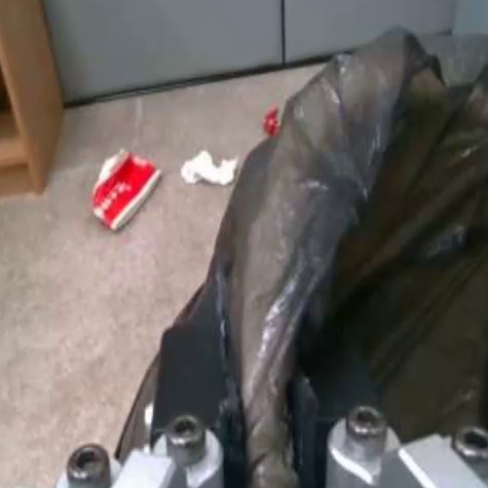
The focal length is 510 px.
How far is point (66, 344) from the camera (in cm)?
78.3
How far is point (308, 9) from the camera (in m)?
1.23
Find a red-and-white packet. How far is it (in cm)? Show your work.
Location: (128, 180)
Opposite edges: (99, 218), (141, 158)
Apparent size = √((141 - 99)² + (218 - 158)²) = 73 px
Physical size ≈ 14.4 cm
Depth = focal length × physical size / apparent size = 510 × 14.4 / 73 = 100.6 cm
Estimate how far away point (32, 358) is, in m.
0.77
